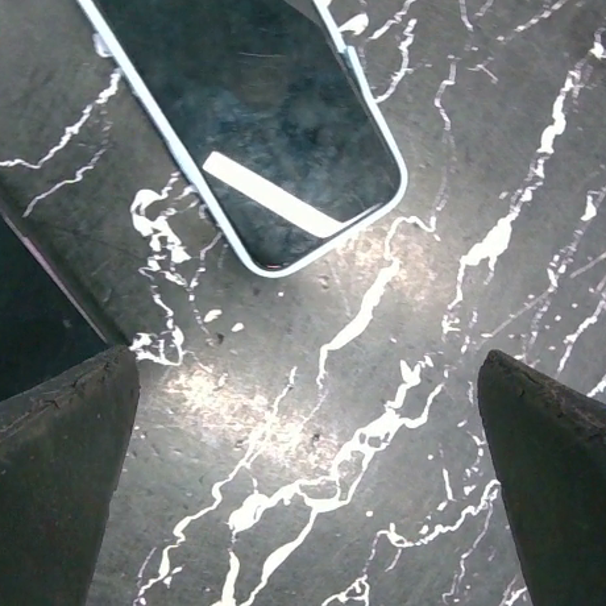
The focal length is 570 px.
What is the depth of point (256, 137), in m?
0.21
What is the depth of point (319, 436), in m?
0.26
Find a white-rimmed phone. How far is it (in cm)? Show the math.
Pixel: (248, 104)
Endpoints: (161, 134), (333, 28)
Size in pixels = √((333 - 161)² + (134 - 28)²) = 202 px
True size ≈ 7.5 cm
Depth = focal length × true size / size in pixels = 570 × 7.5 / 202 = 21.2 cm
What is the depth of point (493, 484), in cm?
28.4
